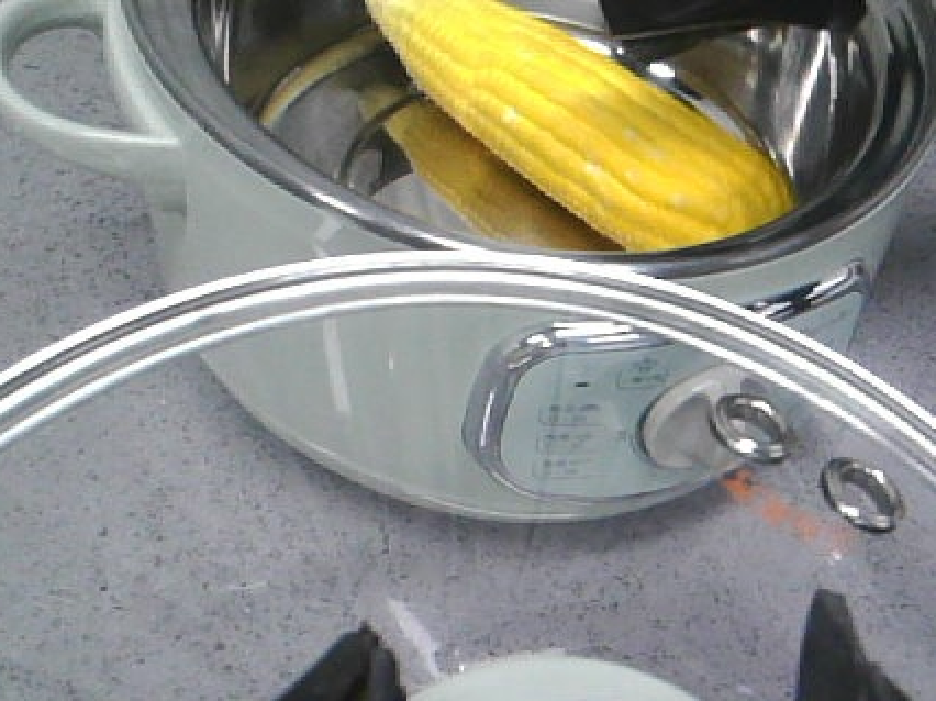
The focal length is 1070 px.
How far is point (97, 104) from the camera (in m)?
0.446
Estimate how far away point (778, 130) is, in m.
0.398
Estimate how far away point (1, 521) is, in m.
0.340
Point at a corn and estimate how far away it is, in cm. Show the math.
Position in the image: (609, 143)
Endpoints: (530, 181), (608, 58)
Span in the image = √((608 − 530)² + (181 − 58)²) = 146 px
Physical span ≈ 4.8 cm
Depth = focal length × physical span / span in the image = 1070 × 4.8 / 146 = 35.2 cm
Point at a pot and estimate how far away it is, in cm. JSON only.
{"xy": [249, 196], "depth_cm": 26.5}
